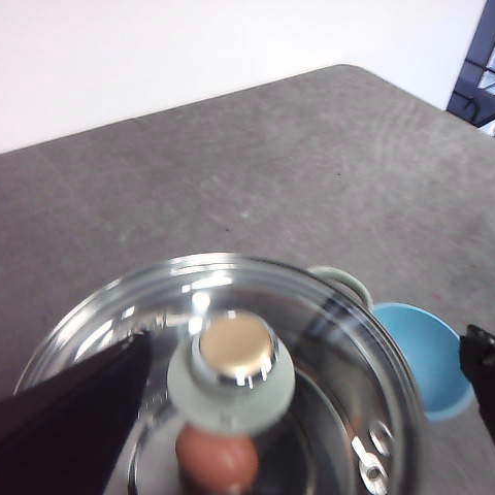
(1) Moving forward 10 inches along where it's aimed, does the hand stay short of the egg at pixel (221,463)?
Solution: No.
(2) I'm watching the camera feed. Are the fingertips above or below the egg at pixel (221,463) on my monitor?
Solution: In the photo, the fingertips are above the egg at pixel (221,463).
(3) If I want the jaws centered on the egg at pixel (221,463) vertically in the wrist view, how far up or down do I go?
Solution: 6.7 inches down in the tool frame.
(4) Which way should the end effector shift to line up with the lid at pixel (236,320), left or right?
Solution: Left, as far as I can tell.
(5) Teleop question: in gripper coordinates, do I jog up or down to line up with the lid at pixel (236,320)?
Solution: It's down.
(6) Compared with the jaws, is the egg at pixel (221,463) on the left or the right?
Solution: Left, I think.
